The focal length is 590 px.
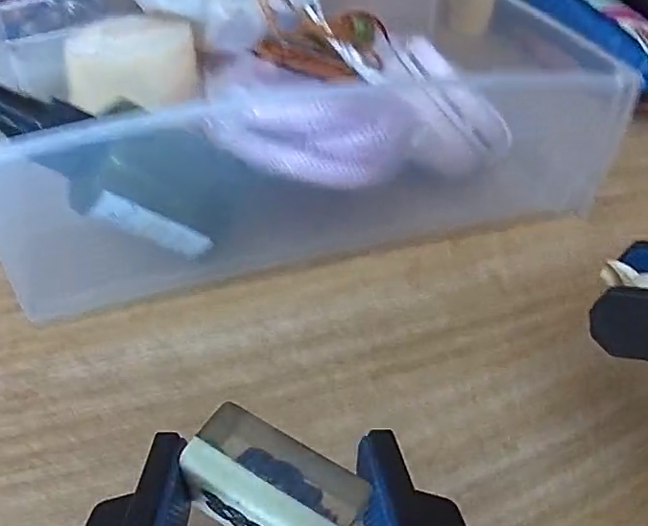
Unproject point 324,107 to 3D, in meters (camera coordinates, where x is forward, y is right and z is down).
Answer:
(0.175, 0.001, -0.047)

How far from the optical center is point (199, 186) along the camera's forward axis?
7.04 inches

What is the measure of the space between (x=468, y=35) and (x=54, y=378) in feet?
0.91

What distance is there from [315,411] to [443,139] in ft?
0.34

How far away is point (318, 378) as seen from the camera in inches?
7.31

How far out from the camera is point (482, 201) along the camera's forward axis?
0.24 metres

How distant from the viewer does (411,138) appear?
0.652 ft

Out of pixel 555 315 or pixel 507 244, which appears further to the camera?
pixel 507 244

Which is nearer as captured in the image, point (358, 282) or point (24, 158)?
point (24, 158)

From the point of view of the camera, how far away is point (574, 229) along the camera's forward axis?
0.26 meters

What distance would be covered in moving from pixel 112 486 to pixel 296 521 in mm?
78

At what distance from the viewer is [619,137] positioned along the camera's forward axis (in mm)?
236

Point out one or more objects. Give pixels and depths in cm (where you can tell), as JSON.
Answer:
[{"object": "candle", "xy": [132, 59], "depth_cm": 20.2}, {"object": "clear plastic bin", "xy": [526, 158]}, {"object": "mahjong tile", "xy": [272, 502], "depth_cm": 9.8}]

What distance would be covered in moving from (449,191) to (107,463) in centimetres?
15.7

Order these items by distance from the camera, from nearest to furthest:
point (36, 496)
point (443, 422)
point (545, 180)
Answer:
1. point (36, 496)
2. point (443, 422)
3. point (545, 180)

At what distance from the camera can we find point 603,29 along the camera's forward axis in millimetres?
340

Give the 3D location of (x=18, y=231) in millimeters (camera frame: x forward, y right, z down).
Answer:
(161, -91, -11)

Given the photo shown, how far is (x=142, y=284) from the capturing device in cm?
19.8
